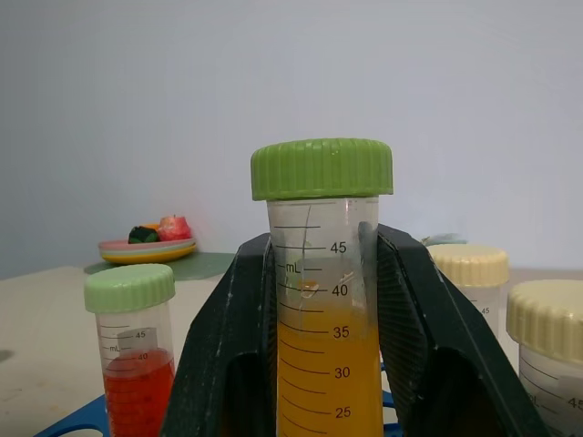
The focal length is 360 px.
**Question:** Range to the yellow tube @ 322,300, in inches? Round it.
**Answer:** Roughly 3 inches.

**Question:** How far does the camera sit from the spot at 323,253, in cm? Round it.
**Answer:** Roughly 8 centimetres from the viewpoint.

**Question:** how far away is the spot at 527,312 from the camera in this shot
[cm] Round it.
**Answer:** Roughly 13 centimetres.

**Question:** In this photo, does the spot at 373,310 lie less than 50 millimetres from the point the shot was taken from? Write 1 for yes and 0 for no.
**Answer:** 0

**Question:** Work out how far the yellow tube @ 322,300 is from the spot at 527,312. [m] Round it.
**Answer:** roughly 0.09 metres

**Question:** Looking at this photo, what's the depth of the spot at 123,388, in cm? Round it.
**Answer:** 14 centimetres from the camera.

